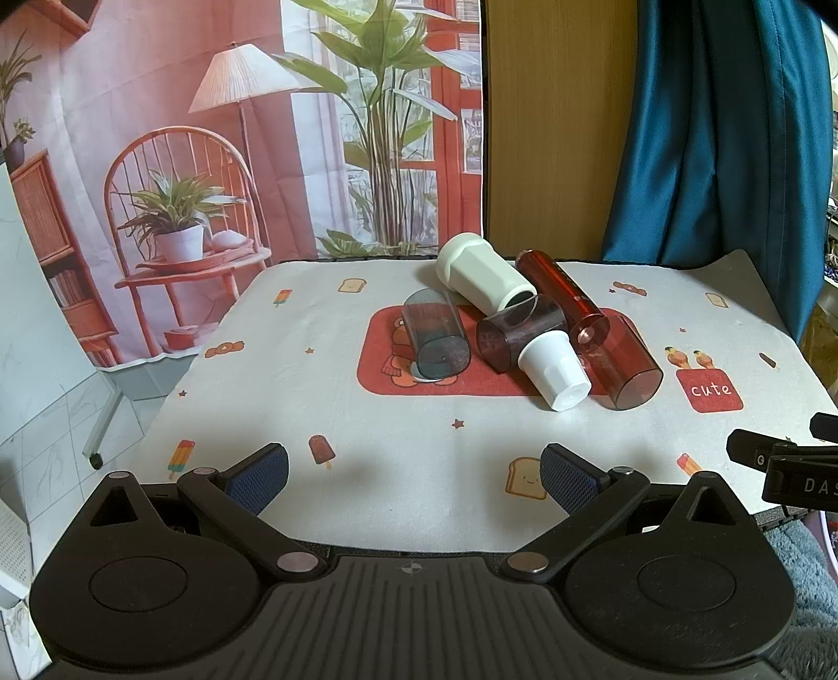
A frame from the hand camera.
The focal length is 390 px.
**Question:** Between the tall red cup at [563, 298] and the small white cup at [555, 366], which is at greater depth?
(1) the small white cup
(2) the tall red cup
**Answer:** (2)

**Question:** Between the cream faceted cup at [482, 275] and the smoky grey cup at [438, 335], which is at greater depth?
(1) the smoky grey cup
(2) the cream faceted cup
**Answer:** (2)

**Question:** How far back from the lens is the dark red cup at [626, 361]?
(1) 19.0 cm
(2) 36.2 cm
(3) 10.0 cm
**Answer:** (2)

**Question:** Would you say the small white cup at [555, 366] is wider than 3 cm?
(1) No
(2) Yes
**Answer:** (2)

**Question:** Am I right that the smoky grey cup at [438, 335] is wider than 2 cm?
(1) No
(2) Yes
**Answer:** (2)

